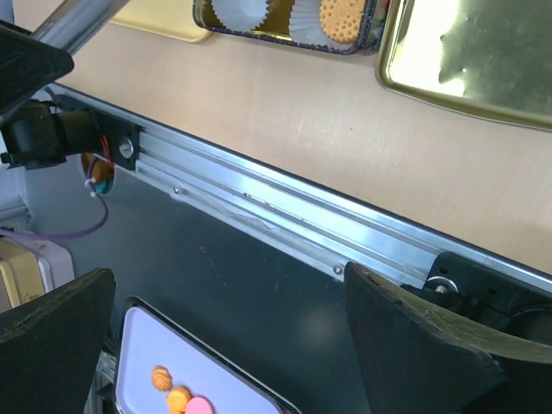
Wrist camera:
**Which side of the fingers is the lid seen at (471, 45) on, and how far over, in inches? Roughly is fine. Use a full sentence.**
Centering the tool tip on the lid seen at (471, 45) calls for a sideways translation of 7 in to the right.

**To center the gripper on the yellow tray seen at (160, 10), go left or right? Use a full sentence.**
The yellow tray seen at (160, 10) lies to the gripper's left.

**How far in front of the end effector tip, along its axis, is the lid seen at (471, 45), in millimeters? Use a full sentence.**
Counting only the direction the gripper points, the lid seen at (471, 45) is ahead of the jaw tips by 206 mm.

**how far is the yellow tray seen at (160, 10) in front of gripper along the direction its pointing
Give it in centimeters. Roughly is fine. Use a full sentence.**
Counting only the direction the gripper points, the yellow tray seen at (160, 10) is ahead of the jaw tips by 41 cm.

